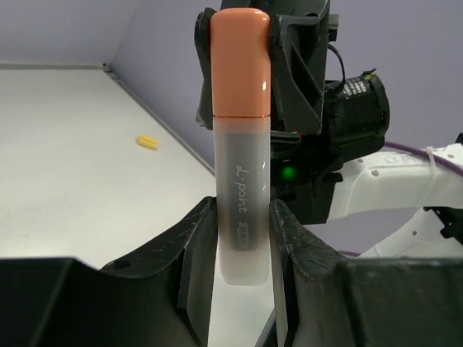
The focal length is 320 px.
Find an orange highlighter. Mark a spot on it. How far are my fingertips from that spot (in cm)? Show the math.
Where the fingertips would meet: pixel (243, 204), depth ≈ 14.9 cm
Orange highlighter: pixel (240, 59), depth ≈ 12.5 cm
Ahead = object depth − fingertip depth = 12.5 − 14.9 = -2.4 cm
Right of the fingertips ≈ 0.0 cm
Down from the fingertips ≈ -5.9 cm
Straight-line distance = √(ahead² + right² + down²) = √((-2.4)² + 0.0² + (-5.9)²) = 6.4 cm
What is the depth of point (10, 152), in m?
0.50
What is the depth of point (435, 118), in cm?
65.5
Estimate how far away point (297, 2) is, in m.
0.21
